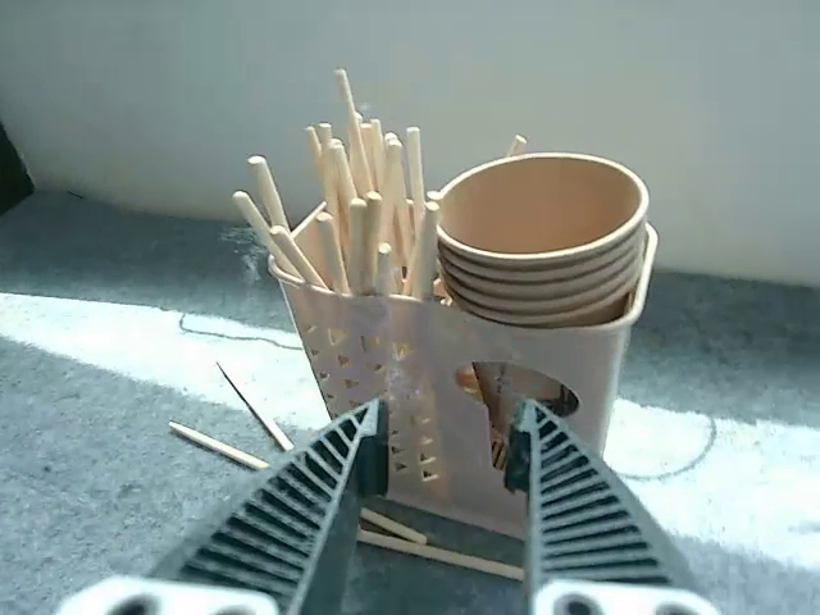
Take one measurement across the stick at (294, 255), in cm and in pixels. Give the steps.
Real size: about 2.8 cm
Opposite edges: (274, 227), (316, 286)
Size in the image = sqrt((316 - 274)^2 + (286 - 227)^2) = 72 px
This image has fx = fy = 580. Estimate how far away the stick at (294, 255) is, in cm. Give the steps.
Depth = focal length * real size / size in the image = 580 * 2.8 / 72 = 22.6 cm
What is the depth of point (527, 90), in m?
0.408
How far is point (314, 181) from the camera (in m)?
0.524
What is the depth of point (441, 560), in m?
0.290
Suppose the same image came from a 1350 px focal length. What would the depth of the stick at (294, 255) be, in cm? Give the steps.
Depth = focal length * real size / size in the image = 1350 * 2.8 / 72 = 52.5 cm
